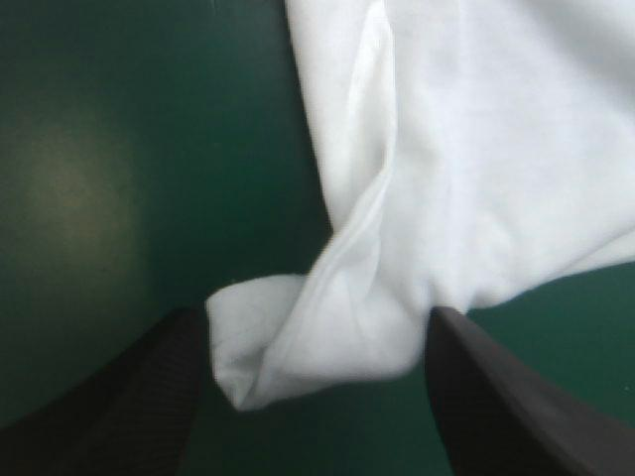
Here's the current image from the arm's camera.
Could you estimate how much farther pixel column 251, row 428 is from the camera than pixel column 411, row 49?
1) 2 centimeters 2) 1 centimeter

1

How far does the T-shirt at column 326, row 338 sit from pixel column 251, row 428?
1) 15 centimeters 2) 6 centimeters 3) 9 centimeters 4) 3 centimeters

2

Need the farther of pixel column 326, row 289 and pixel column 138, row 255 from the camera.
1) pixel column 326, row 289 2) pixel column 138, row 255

2

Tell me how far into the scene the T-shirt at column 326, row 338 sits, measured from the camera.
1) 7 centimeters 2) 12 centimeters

2

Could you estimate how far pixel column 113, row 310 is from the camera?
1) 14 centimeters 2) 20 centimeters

1

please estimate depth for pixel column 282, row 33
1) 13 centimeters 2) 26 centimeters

1

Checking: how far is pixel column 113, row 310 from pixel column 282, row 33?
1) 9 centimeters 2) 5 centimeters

1

